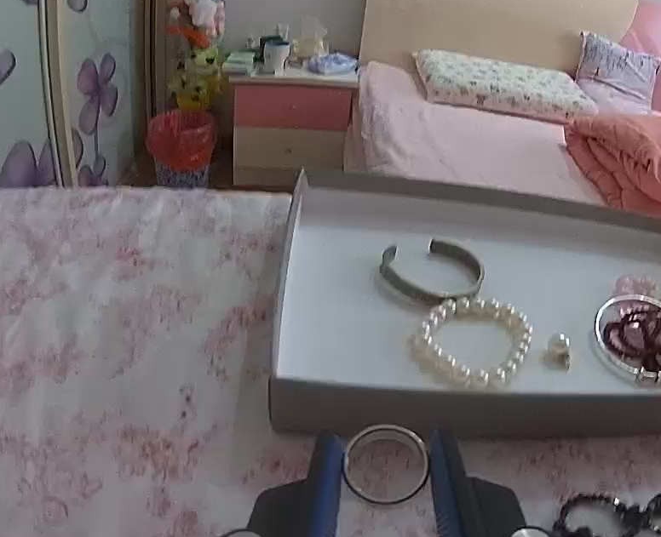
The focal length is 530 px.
The nightstand at (291, 121) and the silver cuff at (432, 274) sit about 1.68 meters from each other.
Measured point to point, the small earring at (557, 351) and the grey tray at (525, 419) are 0.07 meters apart.
Between the silver cuff at (432, 274) and the small earring at (557, 351), the one that comes first in depth is the small earring.
Of the grey tray at (525, 419) and the point at (290, 517), the one sitting further away is the grey tray at (525, 419).
The real-world distance between the point at (641, 282) and the point at (576, 401) is approximately 0.18 meters.
From the lens, the nightstand at (291, 121) is about 1.90 meters away.
How much farther the point at (641, 282) is than the point at (619, 357) from the camera: 0.06 meters.
